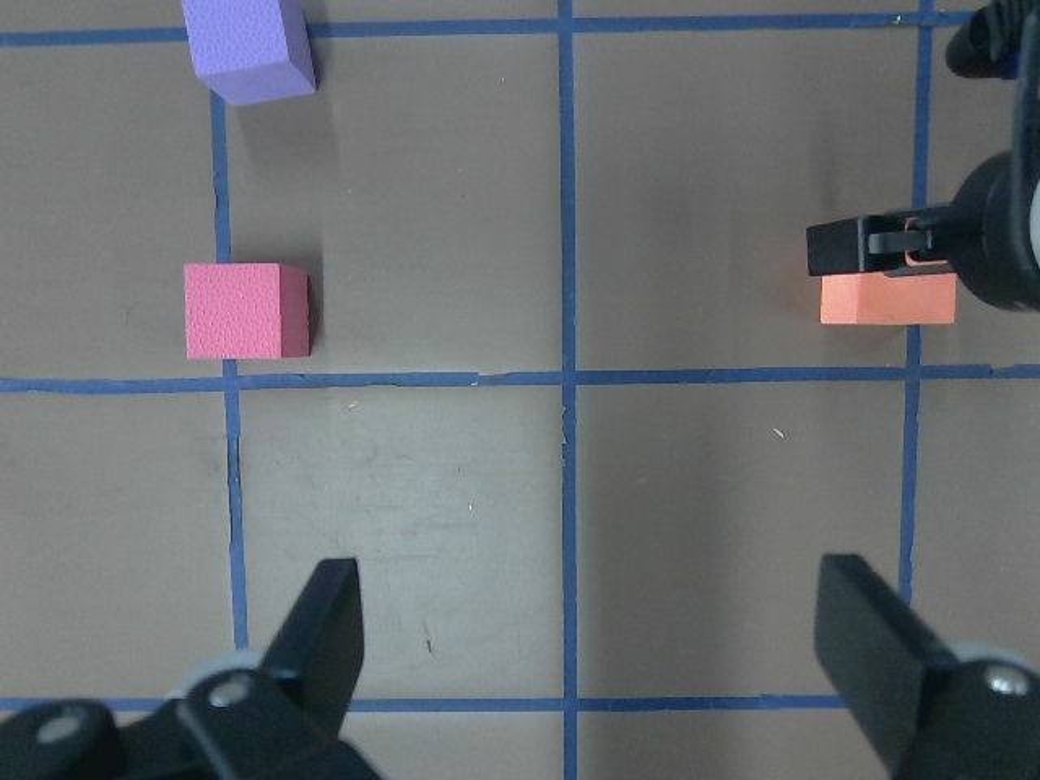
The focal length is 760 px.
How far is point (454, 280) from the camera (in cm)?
52.7
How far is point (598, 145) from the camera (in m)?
0.518
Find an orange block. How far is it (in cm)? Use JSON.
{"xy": [857, 299], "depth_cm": 46.7}
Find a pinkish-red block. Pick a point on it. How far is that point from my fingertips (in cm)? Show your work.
Where the fingertips would meet: pixel (588, 571), depth ≈ 15.9 cm
Pinkish-red block: pixel (244, 307), depth ≈ 47.1 cm
Ahead = object depth - fingertip depth = 47.1 - 15.9 = 31.2 cm
Right of the fingertips ≈ -19.0 cm
Down from the fingertips ≈ -8.8 cm
Distance = √(ahead² + right² + down²) = √(31.2² + (-19.0)² + (-8.8)²) = 37.6 cm
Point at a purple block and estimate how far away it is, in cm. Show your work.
Position in the image: (251, 49)
Edges: (192, 56), (306, 37)
Span in pixels = √((306 - 192)² + (56 - 37)²) = 116 px
Real span ≈ 7.3 cm
Depth = focal length × real span / span in pixels = 760 × 7.3 / 116 = 47.8 cm
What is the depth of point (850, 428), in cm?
53.2
